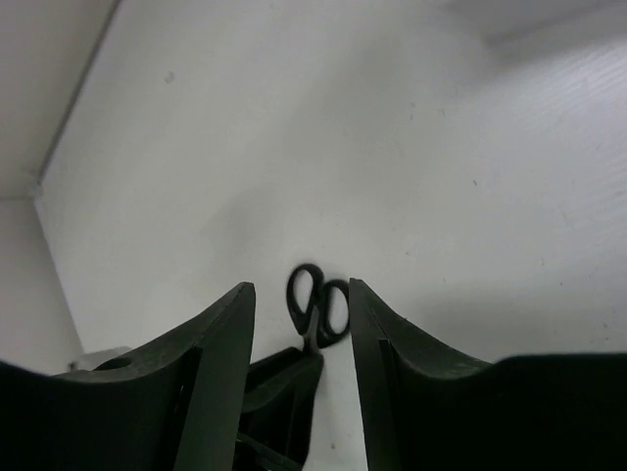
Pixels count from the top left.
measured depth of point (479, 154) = 0.210 m.
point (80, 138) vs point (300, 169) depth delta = 0.249 m.
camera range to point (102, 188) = 0.520 m.
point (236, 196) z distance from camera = 0.344 m.
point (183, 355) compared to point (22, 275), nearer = Point (183, 355).
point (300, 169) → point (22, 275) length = 0.690 m.
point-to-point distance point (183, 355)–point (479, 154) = 0.189 m.
